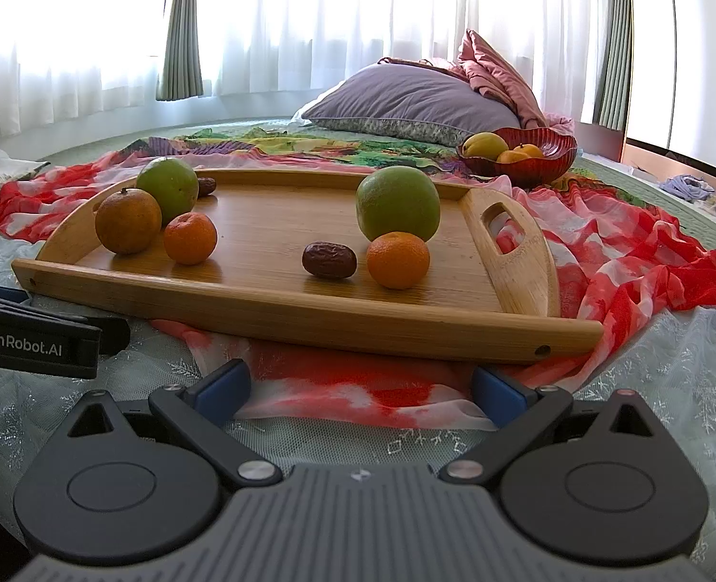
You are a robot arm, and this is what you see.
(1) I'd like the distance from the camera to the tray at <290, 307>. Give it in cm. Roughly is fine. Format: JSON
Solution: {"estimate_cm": 15}
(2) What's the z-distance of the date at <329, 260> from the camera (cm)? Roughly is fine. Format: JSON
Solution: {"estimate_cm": 20}
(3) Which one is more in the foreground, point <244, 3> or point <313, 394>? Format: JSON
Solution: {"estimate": "point <313, 394>"}
